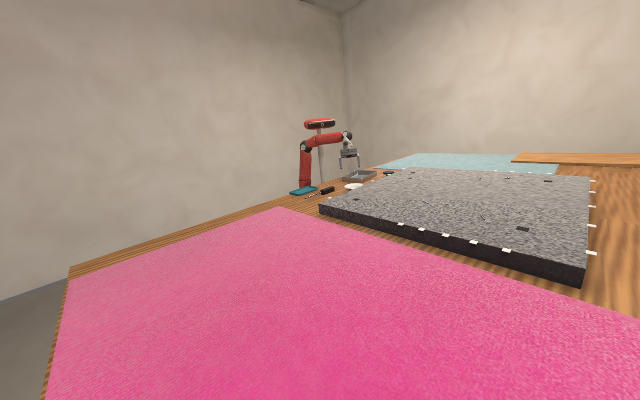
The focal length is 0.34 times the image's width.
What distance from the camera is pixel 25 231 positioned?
1.981m

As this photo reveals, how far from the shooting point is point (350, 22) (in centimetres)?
382.6

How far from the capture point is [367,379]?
1.172 ft

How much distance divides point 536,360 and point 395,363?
0.686ft

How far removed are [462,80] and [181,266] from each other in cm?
356.4

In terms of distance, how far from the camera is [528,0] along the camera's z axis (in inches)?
93.22

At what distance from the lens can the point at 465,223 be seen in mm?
715

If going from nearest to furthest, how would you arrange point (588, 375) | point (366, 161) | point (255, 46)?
point (588, 375) < point (255, 46) < point (366, 161)

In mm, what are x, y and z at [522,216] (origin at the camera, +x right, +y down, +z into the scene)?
(616, 50, 719)

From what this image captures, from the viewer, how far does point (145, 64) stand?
7.667ft

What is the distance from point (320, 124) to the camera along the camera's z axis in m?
1.837

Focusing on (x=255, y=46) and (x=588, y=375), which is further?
(x=255, y=46)

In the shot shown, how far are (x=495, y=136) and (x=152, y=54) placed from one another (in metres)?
3.899

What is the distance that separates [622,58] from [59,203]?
5105 mm

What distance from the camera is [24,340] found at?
149.9 cm

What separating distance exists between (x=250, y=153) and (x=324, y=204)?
2.491 meters

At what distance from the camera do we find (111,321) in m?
0.535

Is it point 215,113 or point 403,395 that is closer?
point 403,395

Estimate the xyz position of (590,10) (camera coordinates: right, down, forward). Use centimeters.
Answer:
(242.2, -169.7, 211.6)

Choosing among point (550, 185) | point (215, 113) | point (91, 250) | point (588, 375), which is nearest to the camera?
point (588, 375)

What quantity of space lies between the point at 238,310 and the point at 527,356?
0.526 metres

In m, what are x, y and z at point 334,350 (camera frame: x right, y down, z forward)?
(0.025, 0.260, 0.409)

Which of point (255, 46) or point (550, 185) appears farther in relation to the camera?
point (255, 46)
